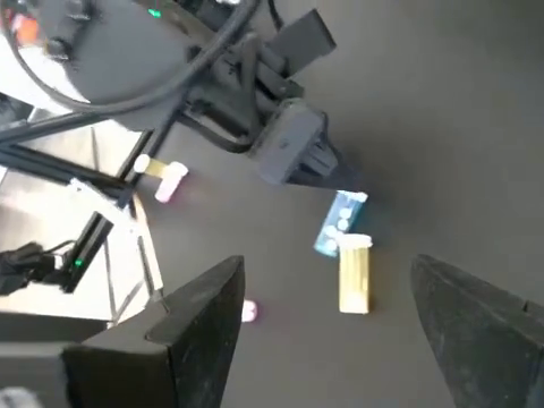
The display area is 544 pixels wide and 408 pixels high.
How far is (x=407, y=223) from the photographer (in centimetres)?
29.1

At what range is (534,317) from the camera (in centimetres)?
6.3

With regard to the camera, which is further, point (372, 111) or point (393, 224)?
point (372, 111)

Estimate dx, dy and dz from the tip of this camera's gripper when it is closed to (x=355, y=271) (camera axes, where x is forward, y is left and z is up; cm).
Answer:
(18.9, -5.2, -3.6)

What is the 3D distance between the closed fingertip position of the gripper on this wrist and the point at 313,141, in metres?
0.129

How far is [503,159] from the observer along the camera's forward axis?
0.824 feet

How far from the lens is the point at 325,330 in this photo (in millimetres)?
318

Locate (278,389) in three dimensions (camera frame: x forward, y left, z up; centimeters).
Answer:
(33.8, -0.6, -17.2)

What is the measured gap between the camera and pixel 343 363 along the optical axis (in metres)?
0.296

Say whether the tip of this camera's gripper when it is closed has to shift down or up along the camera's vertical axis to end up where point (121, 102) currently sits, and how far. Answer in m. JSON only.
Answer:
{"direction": "up", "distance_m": 0.074}

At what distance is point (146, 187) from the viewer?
26.81 inches

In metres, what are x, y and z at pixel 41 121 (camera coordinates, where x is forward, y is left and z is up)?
(0.585, 0.358, 0.128)

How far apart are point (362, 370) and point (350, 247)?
0.097 meters

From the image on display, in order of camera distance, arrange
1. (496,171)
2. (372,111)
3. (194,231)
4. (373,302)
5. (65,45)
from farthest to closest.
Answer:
(194,231)
(372,111)
(373,302)
(496,171)
(65,45)

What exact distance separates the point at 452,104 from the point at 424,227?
4.11 inches

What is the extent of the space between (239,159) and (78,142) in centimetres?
36.8

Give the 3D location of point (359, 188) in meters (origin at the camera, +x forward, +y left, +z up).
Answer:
(0.334, -0.081, 0.014)

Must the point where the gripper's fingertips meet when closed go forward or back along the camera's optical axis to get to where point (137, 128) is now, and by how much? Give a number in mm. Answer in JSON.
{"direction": "forward", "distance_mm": 113}

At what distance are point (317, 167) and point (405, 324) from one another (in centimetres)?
13.6

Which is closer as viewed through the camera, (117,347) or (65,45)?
(117,347)

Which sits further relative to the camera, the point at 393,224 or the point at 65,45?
the point at 393,224

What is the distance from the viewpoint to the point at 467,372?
7.5cm

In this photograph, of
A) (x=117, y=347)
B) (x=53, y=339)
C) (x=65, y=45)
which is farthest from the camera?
(x=53, y=339)

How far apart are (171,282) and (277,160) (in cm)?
36.1

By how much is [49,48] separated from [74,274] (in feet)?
2.322

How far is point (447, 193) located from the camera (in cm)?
27.4

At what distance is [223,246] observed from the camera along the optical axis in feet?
1.505
